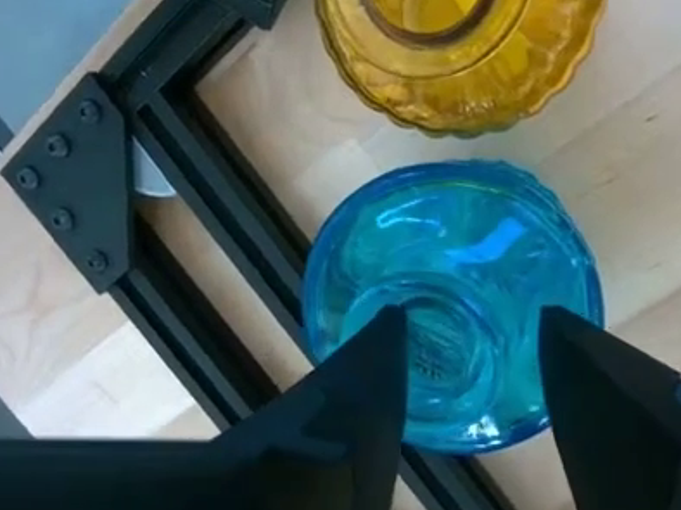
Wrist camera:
how much further forward from the gripper tips to the bolted bracket -> roughly 10.1 centimeters
In the left-right direction, how far is the bolted bracket from the fingers? -> 13.9 centimeters to the left
